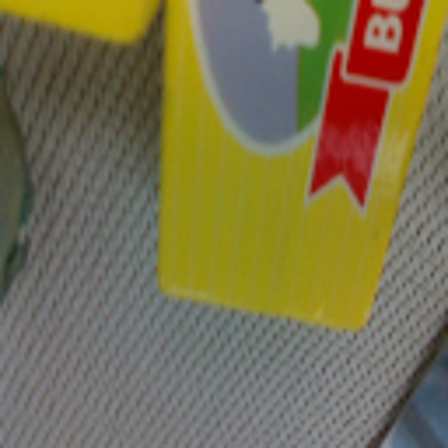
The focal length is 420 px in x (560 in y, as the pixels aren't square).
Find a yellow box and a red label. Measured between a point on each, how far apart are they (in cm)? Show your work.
Yellow box: at (292, 127), depth: about 5.2 cm
Red label: at (386, 33), depth: about 4.9 cm
Gap across the image: about 1.3 cm
Depth gap = 5.2 - 4.9 = 0.3 cm
Total distance = sqrt(gap across the image^2 + depth gap^2) = sqrt(1.3^2 + 0.3^2) = 1.3 cm
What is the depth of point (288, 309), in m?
0.06
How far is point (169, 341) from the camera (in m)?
0.08
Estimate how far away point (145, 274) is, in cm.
7.9
